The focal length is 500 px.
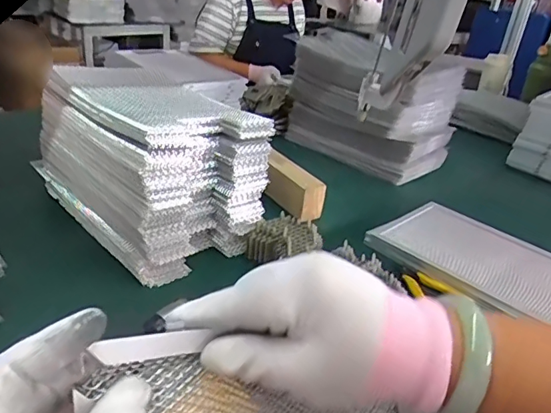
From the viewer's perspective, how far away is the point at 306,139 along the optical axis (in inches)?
46.90

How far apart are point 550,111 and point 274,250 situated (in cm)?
73.9

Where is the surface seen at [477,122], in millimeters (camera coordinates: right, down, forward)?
(564, -233, 1400)

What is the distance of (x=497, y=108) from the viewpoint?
4.635 ft

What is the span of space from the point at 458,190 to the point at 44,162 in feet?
2.878

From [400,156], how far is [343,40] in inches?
16.07

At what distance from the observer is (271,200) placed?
0.923 metres

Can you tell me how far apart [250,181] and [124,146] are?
0.184 meters

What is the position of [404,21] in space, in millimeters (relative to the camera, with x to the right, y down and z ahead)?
(109, -156, 423)

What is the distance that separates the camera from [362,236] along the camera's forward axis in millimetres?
825

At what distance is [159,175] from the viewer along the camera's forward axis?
61.3cm

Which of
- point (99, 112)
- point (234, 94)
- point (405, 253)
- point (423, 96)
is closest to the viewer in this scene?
point (99, 112)

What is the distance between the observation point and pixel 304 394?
25.1cm

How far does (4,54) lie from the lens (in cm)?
248.7

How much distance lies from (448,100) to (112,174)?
0.707m

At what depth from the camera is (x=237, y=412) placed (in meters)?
0.265

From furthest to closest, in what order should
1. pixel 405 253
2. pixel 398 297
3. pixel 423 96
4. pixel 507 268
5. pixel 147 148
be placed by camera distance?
1. pixel 423 96
2. pixel 507 268
3. pixel 405 253
4. pixel 147 148
5. pixel 398 297

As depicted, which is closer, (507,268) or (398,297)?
(398,297)

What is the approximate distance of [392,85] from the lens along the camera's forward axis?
45.0 cm

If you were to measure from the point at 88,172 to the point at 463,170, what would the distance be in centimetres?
84.9

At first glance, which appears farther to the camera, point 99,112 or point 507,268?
point 507,268

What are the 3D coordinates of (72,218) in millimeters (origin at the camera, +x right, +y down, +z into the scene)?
(-321, 20, 795)
